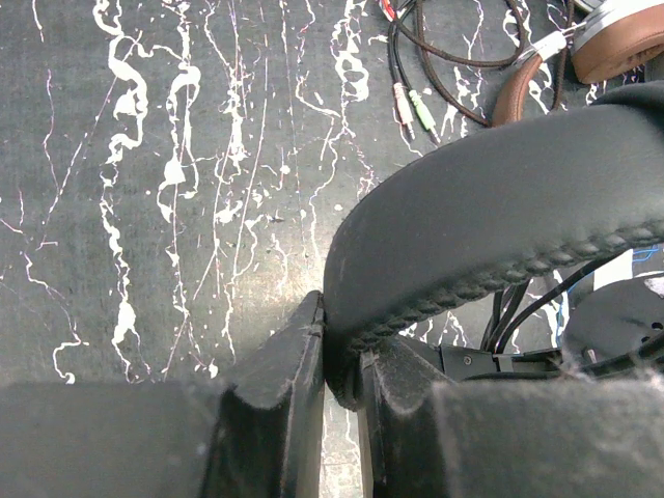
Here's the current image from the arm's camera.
the spot at 102,265 / the spot at 0,285 distance (cm):
6.4
closer: the spot at 178,363 or the spot at 568,44:
spot at 178,363
deeper of the spot at 658,289 and the spot at 251,206:
spot at 251,206
the spot at 0,285 depth (cm):
30.1
the spot at 281,110 depth estimate (cm):
34.8
depth of the spot at 102,265 (cm):
31.1
the spot at 658,289 ↔ the spot at 568,44 distance (cm):
29.3
